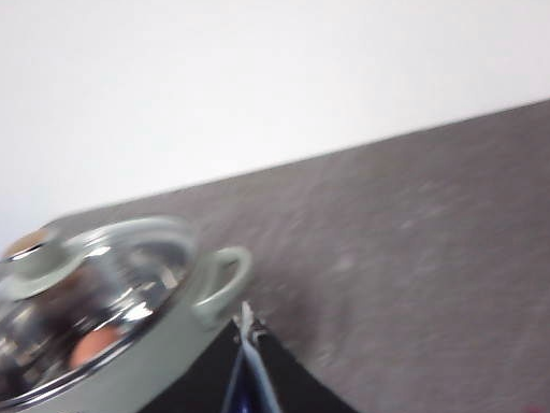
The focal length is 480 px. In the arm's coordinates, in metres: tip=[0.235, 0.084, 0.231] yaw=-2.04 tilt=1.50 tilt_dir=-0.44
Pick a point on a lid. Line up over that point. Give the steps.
Lid: at (71, 302)
Spot straight below the gripper: below the image
Offset right in the image ≈ -0.231 m
Offset up in the image ≈ 0.306 m
Image right, in the arm's axes = (cos(yaw), sin(yaw)) = (cos(-2.04), sin(-2.04)) = (-0.452, -0.892)
Image up, in the arm's axes = (-sin(yaw), cos(yaw)) = (0.892, -0.452)
Move = offset right * image right + offset up * image up = -0.231 * (-0.452, -0.892) + 0.306 * (0.892, -0.452) = (0.377, 0.068) m
New position = tip + move = (0.235, 0.084) + (0.377, 0.068) = (0.612, 0.152) m
Length of the move = sqrt(0.377^2 + 0.068^2) = 0.383 m
Lined up to begin with (within 0.02 m)? 0.383 >= 0.02, so no
